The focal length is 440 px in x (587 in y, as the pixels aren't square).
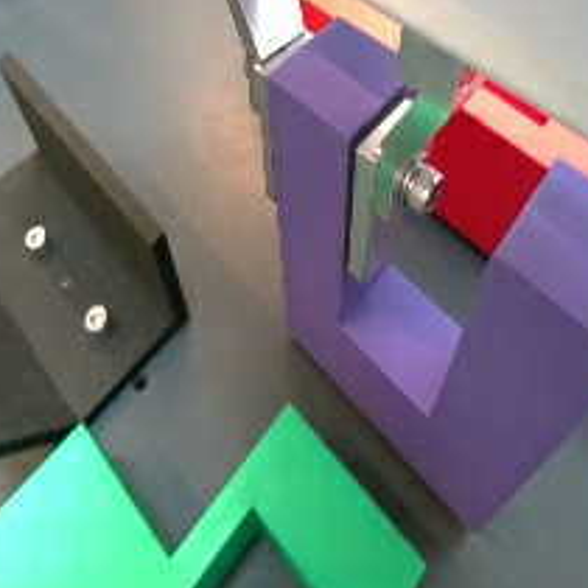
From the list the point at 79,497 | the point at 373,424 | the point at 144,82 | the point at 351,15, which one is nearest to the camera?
the point at 79,497

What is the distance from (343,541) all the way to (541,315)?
82mm

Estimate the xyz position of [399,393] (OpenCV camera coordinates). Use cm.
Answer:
(3.9, 2.8, 16.2)

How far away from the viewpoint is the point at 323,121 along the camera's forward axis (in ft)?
0.39

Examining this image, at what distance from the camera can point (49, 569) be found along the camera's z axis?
136 mm

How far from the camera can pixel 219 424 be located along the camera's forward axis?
186mm

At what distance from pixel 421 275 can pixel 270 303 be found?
0.251ft

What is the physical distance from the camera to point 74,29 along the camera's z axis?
0.982 feet

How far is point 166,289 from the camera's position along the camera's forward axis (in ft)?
0.60

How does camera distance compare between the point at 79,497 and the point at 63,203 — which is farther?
the point at 63,203

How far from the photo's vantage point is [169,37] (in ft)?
0.97

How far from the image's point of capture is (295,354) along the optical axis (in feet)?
0.66

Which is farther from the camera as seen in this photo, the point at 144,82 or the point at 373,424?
the point at 144,82

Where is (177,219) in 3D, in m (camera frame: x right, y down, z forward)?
(-0.061, -0.029, 0.232)

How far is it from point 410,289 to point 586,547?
0.10 m

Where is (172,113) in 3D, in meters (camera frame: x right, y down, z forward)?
(-0.073, -0.081, 0.265)

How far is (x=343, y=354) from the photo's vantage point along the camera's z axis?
179 millimetres

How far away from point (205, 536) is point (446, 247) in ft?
0.52

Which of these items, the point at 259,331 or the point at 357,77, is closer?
the point at 357,77

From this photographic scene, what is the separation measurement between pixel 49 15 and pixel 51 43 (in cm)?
2.5

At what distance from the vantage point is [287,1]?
135mm

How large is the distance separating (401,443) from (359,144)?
0.10 m

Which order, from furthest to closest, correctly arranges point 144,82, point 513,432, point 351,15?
1. point 144,82
2. point 351,15
3. point 513,432
